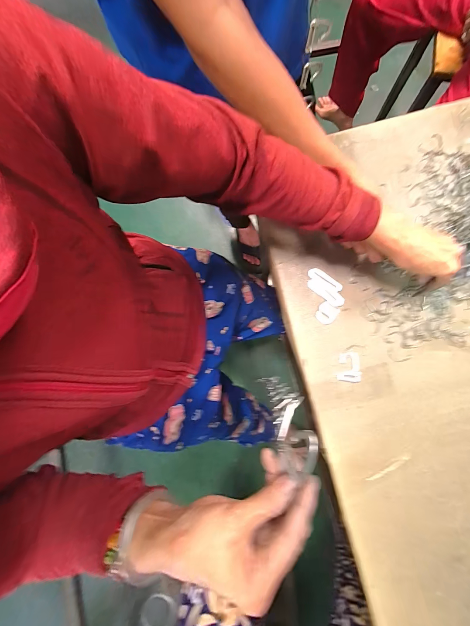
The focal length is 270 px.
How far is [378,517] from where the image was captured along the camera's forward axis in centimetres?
37.3

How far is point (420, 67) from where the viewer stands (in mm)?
1218

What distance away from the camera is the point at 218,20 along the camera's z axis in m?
0.218

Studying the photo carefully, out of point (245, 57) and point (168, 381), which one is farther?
point (168, 381)

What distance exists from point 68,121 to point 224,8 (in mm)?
191

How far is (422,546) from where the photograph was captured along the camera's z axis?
367 millimetres

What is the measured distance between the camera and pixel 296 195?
0.287m

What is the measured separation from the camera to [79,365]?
0.779 ft

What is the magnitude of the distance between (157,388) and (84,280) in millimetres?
227

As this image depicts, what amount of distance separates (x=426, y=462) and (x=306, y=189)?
411mm

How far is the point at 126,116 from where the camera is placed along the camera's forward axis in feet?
0.562

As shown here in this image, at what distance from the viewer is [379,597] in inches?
14.27

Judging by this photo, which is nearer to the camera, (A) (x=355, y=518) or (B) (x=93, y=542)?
(B) (x=93, y=542)

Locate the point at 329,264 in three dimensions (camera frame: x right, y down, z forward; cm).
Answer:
(15.4, -8.1, 41.3)

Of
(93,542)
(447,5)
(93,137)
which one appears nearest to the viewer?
(93,137)

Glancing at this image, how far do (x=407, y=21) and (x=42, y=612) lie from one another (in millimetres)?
2651

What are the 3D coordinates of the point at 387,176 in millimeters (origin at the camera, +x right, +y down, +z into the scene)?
(262, -236, 415)

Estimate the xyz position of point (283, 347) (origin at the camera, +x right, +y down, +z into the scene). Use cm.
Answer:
(22.2, 13.9, 118.1)

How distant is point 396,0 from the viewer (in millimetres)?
612

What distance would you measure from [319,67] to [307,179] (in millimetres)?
1233

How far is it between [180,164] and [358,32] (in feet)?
3.364

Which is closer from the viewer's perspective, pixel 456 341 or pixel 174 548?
pixel 174 548

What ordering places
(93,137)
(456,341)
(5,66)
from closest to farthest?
1. (5,66)
2. (93,137)
3. (456,341)
